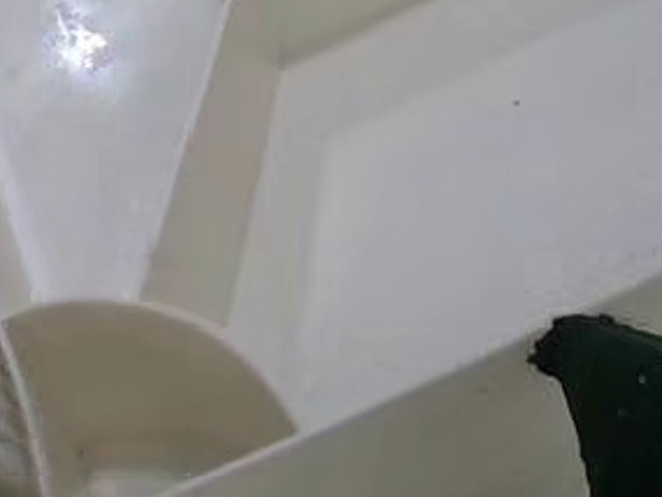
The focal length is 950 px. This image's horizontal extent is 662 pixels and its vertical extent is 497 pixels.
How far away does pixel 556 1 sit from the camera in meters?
0.214

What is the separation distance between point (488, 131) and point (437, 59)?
26mm

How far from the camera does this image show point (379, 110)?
20.0cm

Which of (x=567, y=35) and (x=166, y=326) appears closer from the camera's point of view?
(x=166, y=326)

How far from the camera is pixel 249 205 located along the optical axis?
7.30 inches

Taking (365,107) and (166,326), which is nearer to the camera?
(166,326)

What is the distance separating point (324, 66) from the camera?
0.701ft

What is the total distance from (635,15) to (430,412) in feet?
0.419

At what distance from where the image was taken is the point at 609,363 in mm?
96

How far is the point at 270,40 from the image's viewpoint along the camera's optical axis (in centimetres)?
21.1

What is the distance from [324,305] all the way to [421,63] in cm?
6.7

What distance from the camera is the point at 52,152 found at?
20.6 cm

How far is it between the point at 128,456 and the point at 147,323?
0.026 m

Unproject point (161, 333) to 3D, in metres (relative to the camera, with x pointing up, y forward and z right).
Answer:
(-0.012, 0.133, -0.024)

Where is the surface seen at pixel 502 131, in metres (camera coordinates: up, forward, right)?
(0.022, 0.189, 0.033)

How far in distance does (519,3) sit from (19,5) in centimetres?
12.8

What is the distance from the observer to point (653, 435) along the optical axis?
8.4 centimetres

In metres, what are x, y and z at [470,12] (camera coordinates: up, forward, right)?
(0.052, 0.217, 0.030)

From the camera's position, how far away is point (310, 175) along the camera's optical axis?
0.190 metres

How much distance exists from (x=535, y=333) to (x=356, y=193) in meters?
0.080
